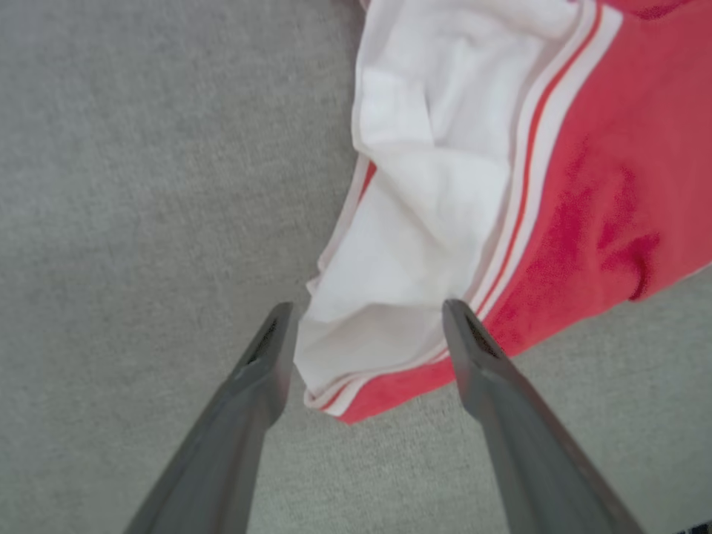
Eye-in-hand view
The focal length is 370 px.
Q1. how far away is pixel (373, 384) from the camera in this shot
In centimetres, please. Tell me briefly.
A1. About 14.9 centimeters.

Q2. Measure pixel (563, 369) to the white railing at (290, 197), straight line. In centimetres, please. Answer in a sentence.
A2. I don't see a white railing.

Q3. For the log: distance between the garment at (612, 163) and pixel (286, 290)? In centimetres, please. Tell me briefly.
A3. Straight line: 13.8 centimeters.

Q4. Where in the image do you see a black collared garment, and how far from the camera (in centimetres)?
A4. I don't see any black collared garment in this image.

